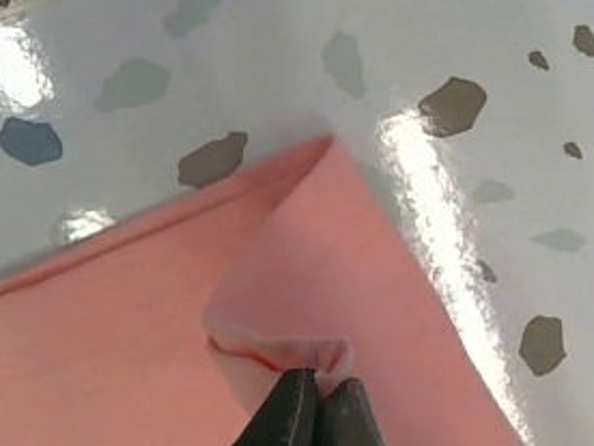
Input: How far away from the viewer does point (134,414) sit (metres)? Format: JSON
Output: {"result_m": 0.24}
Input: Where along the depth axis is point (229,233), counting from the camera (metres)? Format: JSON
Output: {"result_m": 0.22}
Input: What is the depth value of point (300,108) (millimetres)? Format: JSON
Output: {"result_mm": 219}
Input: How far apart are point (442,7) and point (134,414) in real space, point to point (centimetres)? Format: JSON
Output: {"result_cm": 14}
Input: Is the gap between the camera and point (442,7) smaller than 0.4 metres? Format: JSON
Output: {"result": true}
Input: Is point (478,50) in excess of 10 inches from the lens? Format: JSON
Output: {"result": false}
